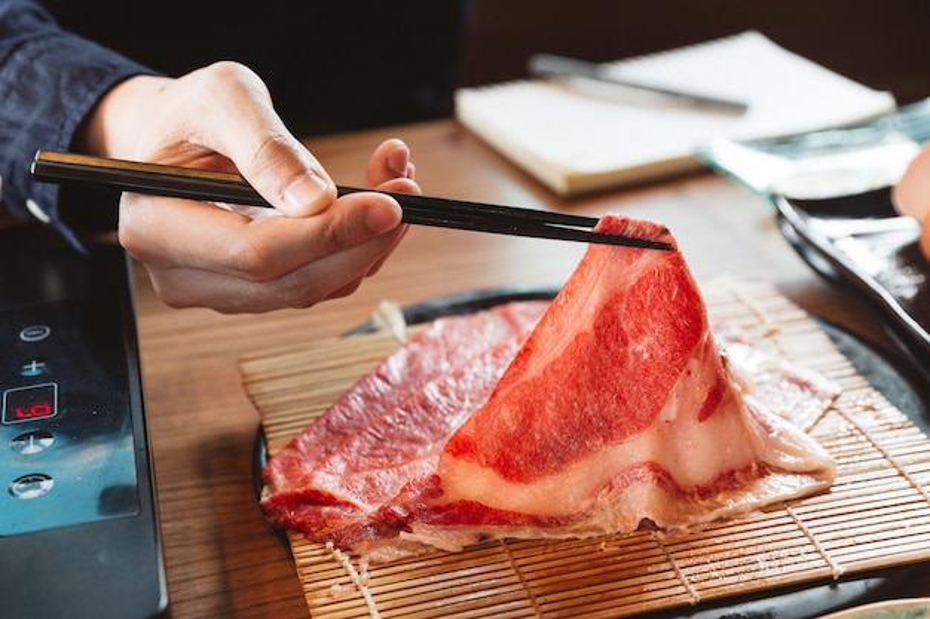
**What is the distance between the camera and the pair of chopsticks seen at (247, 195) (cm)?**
It's about 52.5 centimetres away.

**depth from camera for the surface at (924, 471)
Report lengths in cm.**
It's roughly 57.2 centimetres from the lens.

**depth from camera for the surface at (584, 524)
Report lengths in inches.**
That's 21.7 inches.

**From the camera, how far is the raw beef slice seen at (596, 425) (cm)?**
The raw beef slice seen at (596, 425) sits about 56.1 centimetres away.

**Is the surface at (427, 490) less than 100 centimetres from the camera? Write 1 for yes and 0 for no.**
1

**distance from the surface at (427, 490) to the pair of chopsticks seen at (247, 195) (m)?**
Just about 0.120 metres.

